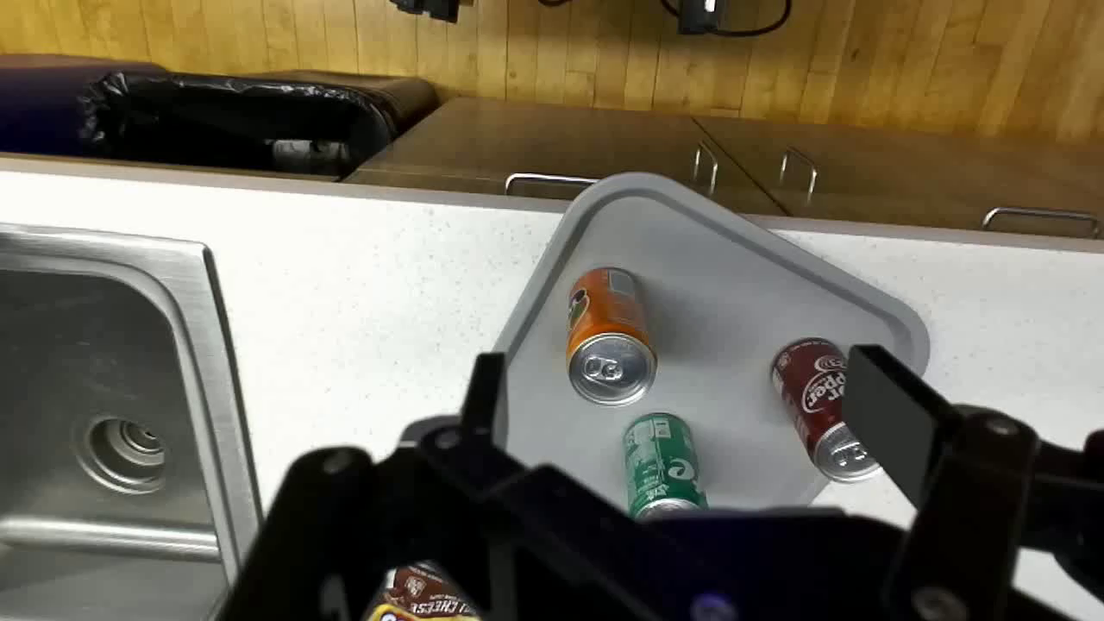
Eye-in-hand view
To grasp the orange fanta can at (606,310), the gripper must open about 2.0 in.
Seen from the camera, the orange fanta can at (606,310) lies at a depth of 15.9 in.
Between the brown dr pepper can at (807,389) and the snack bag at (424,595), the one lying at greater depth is the snack bag.
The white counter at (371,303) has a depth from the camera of 19.4 in.
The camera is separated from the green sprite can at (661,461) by 18.3 in.
